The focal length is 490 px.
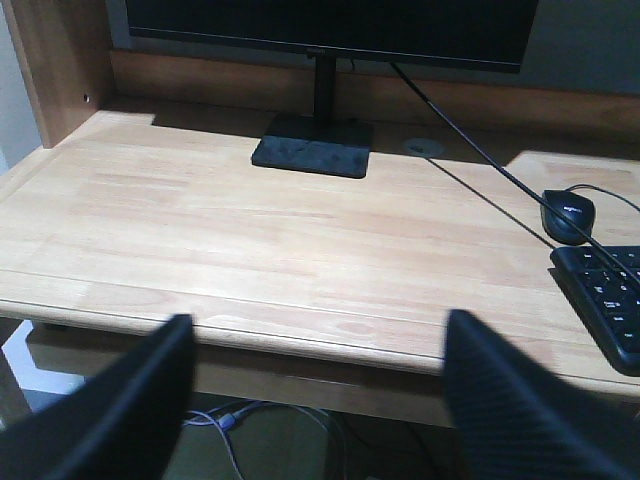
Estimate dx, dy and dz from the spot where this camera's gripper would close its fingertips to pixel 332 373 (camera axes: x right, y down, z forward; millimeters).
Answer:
(14, 119, 376)

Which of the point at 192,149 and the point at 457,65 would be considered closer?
the point at 457,65

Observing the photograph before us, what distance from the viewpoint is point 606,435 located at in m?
0.07

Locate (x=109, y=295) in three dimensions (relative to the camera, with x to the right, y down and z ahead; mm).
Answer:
(-212, 72, 505)

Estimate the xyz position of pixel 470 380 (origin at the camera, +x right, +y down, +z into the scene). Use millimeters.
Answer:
(32, 33, 105)

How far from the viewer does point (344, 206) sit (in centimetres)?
66.2

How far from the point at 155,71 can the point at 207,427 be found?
852mm

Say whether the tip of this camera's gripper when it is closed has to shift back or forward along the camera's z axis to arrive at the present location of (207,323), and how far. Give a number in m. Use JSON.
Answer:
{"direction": "forward", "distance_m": 0.364}

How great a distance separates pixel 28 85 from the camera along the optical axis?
688mm

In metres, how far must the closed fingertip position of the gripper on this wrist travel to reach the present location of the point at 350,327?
0.38

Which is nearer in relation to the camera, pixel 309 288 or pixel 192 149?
pixel 309 288

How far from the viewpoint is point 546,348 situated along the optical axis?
0.48m

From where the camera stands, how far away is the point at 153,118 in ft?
2.79

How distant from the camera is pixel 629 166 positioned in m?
0.79

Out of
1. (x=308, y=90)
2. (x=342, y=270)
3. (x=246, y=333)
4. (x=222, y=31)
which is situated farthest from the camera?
(x=308, y=90)

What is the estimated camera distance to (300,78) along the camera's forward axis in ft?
2.80

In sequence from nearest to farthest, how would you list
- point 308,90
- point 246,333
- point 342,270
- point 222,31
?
1. point 246,333
2. point 342,270
3. point 222,31
4. point 308,90

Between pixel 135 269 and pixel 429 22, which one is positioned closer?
pixel 135 269

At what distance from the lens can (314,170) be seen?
72.9 cm

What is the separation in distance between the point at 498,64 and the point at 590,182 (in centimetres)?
25.0

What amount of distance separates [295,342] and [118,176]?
1.251 ft

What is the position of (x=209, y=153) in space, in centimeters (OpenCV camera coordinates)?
(-16.7, -10.9, 76.0)

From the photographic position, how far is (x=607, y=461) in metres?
0.07

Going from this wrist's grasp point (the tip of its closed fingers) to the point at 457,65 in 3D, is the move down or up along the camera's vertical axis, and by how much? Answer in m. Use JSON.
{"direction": "up", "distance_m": 0.237}

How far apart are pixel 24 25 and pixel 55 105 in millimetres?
124

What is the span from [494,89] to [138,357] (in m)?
0.84

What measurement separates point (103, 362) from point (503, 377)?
1.743ft
